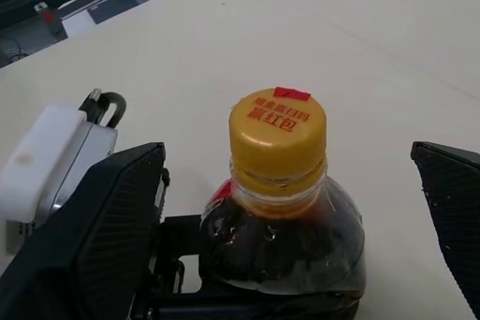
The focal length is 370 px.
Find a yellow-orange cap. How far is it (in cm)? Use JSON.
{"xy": [277, 125], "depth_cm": 9.9}
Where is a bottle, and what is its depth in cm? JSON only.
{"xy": [283, 231], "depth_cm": 11.8}
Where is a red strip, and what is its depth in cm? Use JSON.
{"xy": [285, 93], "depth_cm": 11.0}
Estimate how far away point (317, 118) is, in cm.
10.1
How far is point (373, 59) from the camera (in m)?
0.37
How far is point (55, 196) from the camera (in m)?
0.11
